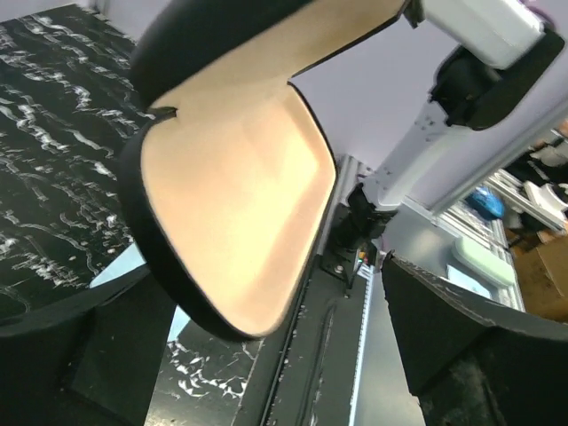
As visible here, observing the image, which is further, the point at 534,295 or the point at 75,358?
the point at 534,295

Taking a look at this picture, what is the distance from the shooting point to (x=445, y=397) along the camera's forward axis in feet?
0.30

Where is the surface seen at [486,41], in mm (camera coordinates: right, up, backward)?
(204, 177, -346)

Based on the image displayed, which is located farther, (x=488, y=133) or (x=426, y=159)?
(x=488, y=133)

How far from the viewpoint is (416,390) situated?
0.11 m

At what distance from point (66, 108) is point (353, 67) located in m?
0.60

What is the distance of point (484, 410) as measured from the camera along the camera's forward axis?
7.5 cm

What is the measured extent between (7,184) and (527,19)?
2.177 feet

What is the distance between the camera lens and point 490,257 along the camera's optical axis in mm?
891

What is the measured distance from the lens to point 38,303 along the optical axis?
0.41 metres

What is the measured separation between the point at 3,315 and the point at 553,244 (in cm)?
290.7

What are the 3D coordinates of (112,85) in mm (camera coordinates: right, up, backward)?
(-350, 265, -695)

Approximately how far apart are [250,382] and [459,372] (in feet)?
1.45

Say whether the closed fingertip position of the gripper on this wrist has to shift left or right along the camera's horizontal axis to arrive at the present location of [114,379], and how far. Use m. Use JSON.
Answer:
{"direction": "left", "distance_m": 0.044}

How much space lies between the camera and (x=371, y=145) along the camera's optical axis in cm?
92.1

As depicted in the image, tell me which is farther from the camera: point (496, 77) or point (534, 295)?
point (534, 295)

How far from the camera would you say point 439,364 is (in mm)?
95

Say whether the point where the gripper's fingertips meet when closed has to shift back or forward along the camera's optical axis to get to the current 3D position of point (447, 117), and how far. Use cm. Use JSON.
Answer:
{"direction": "forward", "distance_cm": 29.9}

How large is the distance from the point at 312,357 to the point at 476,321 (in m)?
0.50

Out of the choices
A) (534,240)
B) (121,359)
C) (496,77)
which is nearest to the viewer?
(121,359)

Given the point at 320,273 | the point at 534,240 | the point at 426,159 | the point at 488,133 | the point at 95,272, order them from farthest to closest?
the point at 534,240 → the point at 488,133 → the point at 320,273 → the point at 426,159 → the point at 95,272

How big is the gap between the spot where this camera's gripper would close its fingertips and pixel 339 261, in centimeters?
54.8

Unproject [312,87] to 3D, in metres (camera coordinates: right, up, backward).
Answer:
(0.068, 0.318, -0.851)

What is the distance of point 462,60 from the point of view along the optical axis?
41.3cm

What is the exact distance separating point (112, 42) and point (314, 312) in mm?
739

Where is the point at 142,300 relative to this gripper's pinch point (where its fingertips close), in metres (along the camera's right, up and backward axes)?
(-0.043, -0.007, 0.041)

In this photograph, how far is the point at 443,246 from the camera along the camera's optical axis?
2.931 ft
